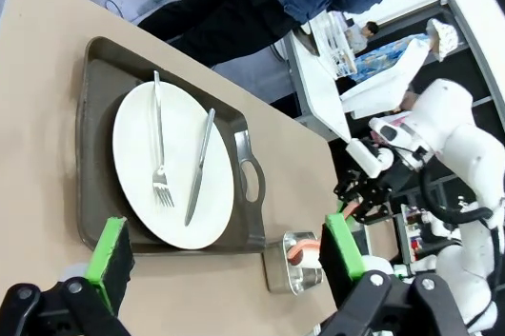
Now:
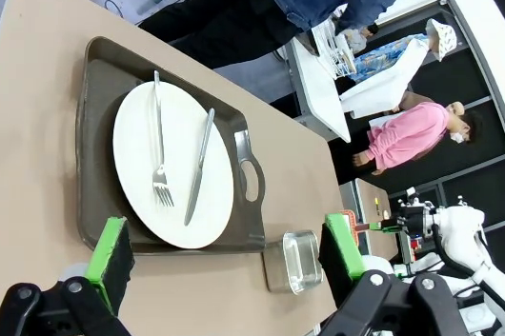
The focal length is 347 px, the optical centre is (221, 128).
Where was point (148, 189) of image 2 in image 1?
[148, 190]
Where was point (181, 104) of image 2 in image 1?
[181, 104]
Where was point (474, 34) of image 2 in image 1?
[474, 34]
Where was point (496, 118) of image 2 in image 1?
[497, 118]
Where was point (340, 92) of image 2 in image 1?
[341, 92]
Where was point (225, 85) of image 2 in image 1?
[225, 85]
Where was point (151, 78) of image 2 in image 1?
[151, 78]
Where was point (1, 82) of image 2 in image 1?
[1, 82]
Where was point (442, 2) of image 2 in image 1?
[443, 2]
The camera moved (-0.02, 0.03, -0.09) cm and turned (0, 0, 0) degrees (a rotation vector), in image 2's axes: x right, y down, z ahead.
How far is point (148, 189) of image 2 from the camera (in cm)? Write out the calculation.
In image 1: (148, 190)
Lens distortion: small
Corrected for the turn = (148, 190) rotated by (0, 0, 0) degrees = (148, 190)
Parallax in y = 190 - 189 = 1 px, too small to triangulate
Depth by eye ≈ 44.3 cm
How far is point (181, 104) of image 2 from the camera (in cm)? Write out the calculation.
In image 1: (181, 104)
Lens distortion: small
Corrected for the turn = (181, 104) rotated by (0, 0, 0) degrees = (181, 104)
Parallax in x = 181 - 181 = 0 px, too small to triangulate
Depth by eye ≈ 55.9 cm
